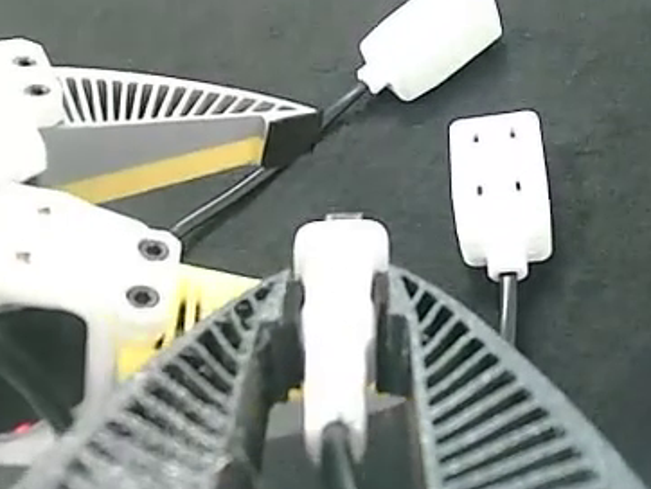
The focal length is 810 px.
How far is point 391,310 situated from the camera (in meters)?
0.120

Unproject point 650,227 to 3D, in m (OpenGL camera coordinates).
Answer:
(0.095, 0.005, -0.235)

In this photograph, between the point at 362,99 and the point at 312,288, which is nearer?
the point at 312,288

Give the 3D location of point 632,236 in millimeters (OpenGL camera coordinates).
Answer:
(89, 2, -235)

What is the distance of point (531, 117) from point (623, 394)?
0.093 m

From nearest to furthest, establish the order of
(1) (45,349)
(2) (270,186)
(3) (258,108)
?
(1) (45,349) < (3) (258,108) < (2) (270,186)

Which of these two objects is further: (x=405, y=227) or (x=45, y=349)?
(x=405, y=227)

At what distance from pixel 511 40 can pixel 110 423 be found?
0.783 feet

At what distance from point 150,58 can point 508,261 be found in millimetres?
200

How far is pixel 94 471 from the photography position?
89mm

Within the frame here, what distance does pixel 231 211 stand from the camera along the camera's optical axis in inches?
11.64

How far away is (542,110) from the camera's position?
0.892 ft

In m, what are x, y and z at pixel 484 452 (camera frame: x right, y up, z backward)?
(0.018, -0.023, -0.092)

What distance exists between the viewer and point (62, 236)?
154 mm

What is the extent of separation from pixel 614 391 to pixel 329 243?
0.120m

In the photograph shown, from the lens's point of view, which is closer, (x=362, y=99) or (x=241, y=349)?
(x=241, y=349)

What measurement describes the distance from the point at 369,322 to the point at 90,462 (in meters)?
0.048

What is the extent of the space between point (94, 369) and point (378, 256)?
0.061 meters

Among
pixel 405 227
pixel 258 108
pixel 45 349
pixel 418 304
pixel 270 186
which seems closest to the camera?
pixel 418 304

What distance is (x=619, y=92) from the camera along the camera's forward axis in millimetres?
263

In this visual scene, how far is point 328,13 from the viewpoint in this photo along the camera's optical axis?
1.108 feet

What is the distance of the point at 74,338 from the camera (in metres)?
0.156

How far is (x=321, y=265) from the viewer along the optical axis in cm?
12.9
